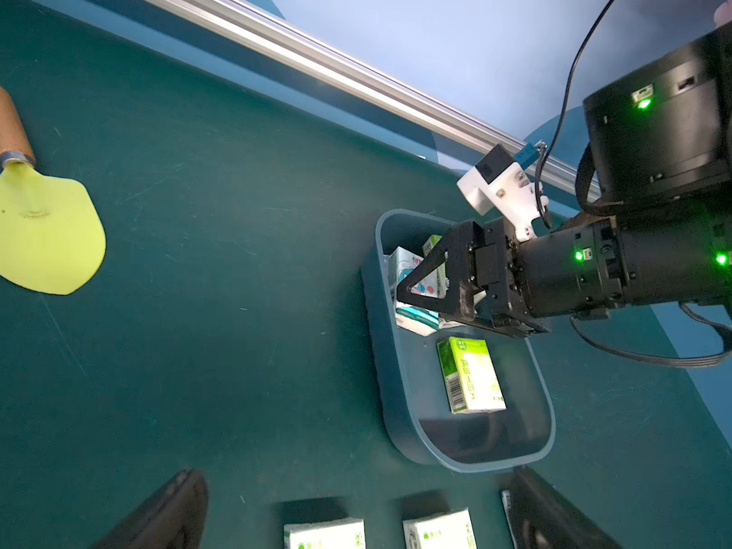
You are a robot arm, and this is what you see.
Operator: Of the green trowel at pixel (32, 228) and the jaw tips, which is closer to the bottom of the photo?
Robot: The jaw tips.
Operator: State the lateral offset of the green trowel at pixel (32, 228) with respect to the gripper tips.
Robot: 0.241 m left.
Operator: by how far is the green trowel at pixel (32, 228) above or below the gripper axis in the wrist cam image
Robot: 0.025 m up.
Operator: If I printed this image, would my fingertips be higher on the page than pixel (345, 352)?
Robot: No.
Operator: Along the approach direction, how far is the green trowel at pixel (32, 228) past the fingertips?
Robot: 0.159 m.
